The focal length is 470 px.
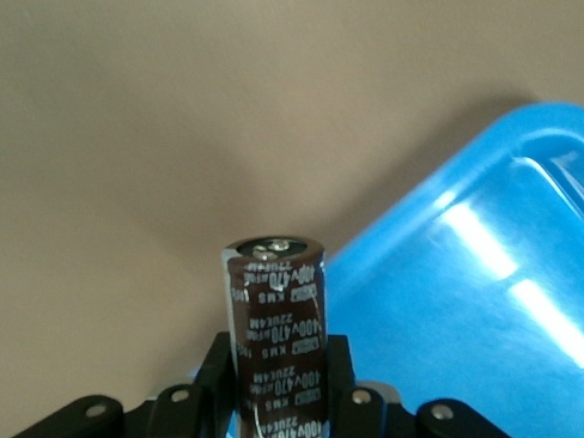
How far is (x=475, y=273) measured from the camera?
0.230 meters

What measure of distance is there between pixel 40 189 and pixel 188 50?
0.346 ft

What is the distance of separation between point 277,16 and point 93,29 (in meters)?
0.091

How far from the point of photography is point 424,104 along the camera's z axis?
0.221m

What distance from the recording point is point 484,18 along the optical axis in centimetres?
21.3

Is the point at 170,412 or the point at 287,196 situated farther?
the point at 287,196

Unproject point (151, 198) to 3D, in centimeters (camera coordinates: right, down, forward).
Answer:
(-7.1, -1.1, 23.9)

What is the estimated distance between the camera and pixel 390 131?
225 mm

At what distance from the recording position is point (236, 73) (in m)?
0.226

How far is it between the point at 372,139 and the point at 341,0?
0.068 metres

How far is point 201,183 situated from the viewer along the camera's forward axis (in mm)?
236

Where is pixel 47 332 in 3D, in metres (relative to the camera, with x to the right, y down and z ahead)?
(-0.131, 0.060, 0.255)

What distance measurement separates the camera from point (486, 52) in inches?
8.48

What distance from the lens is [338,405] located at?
0.384ft

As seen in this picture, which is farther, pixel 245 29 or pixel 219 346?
pixel 245 29

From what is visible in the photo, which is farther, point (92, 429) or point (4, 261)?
point (4, 261)

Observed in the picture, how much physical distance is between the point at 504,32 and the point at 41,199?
0.808ft

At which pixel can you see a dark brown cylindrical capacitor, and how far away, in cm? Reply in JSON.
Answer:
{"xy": [277, 346], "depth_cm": 12.8}
